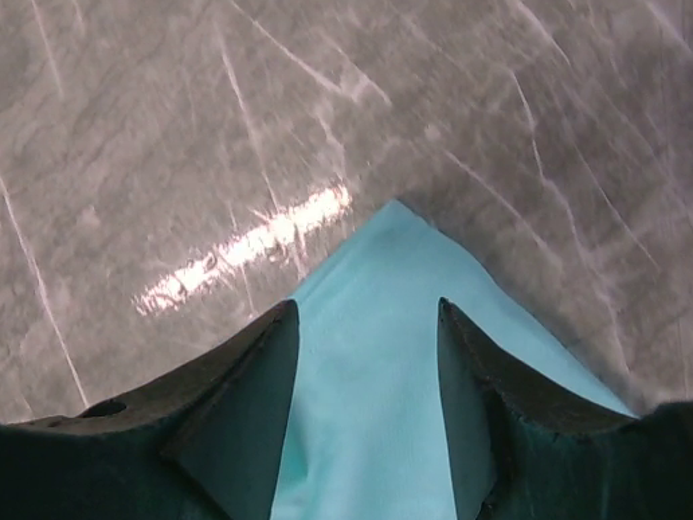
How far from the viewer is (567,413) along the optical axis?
0.238 ft

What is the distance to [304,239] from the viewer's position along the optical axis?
199 mm

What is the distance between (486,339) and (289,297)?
10.5 cm

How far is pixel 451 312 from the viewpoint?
132mm

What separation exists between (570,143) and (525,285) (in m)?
0.051

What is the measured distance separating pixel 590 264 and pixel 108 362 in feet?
0.656

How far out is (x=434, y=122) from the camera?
17.6 centimetres

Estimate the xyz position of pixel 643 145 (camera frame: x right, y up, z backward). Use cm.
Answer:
(9.6, 3.7, -16.2)

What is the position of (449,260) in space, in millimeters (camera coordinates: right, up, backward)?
(37, 0, -186)

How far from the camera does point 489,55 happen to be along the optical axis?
0.547 ft

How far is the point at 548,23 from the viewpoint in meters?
0.160

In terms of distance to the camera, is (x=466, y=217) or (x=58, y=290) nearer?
(x=466, y=217)

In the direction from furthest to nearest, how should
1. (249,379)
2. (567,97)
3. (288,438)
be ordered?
(288,438)
(567,97)
(249,379)

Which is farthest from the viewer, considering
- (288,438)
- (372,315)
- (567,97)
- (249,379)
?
(288,438)

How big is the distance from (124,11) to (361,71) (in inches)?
3.54

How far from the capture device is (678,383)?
17.9 cm

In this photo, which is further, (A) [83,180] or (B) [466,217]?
(A) [83,180]

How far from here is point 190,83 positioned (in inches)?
7.63

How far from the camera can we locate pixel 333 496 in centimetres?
22.6

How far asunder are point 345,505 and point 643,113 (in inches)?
7.48

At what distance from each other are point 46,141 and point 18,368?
0.348ft

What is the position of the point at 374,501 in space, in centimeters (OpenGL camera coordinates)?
(1.2, -10.1, -22.2)
